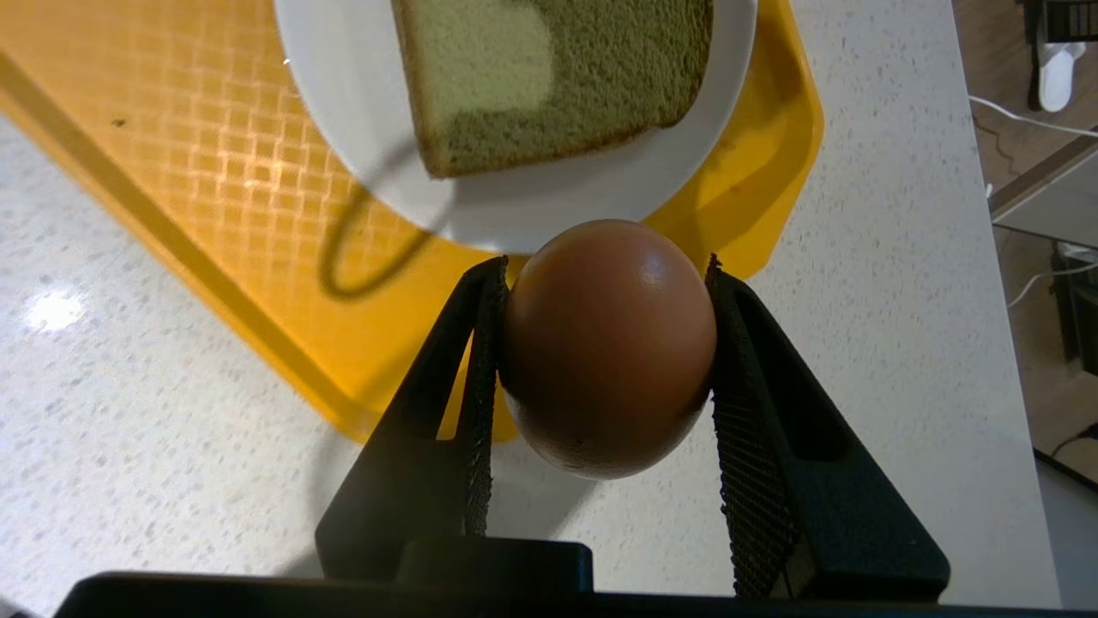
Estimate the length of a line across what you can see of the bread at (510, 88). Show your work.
True size: about 12.5 cm
Opposite edges: (408, 88), (699, 88)
Apparent size = 699 - 408 = 291 px
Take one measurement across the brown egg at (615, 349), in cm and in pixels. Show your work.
True size: about 3.7 cm
Opposite edges: (503, 340), (713, 358)
Apparent size = sqrt((713 - 503)^2 + (358 - 340)^2) = 211 px
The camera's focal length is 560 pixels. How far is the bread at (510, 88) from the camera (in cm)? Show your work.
Depth = focal length * true size / apparent size = 560 * 12.5 / 291 = 24.1 cm
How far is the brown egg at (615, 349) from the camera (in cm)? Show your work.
Depth = focal length * true size / apparent size = 560 * 3.7 / 211 = 9.8 cm
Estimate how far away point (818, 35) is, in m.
0.27
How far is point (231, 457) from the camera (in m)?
0.29
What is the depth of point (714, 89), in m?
0.25
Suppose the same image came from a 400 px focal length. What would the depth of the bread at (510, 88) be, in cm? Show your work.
Depth = focal length * true size / apparent size = 400 * 12.5 / 291 = 17.2 cm
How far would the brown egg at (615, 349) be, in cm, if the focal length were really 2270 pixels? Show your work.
Depth = focal length * true size / apparent size = 2270 * 3.7 / 211 = 39.8 cm
